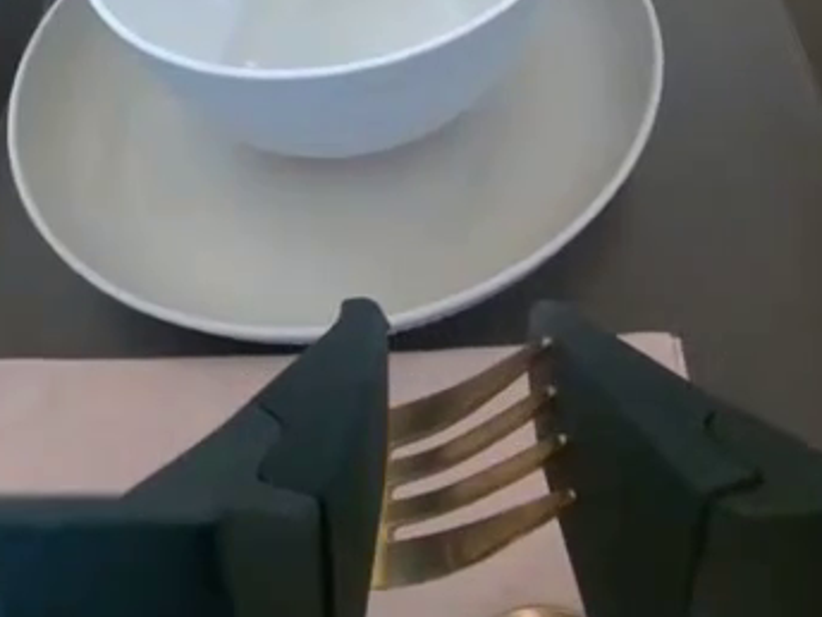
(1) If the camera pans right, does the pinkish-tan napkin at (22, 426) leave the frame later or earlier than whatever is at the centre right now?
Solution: earlier
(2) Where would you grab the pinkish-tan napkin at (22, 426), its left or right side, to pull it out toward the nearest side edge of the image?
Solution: left
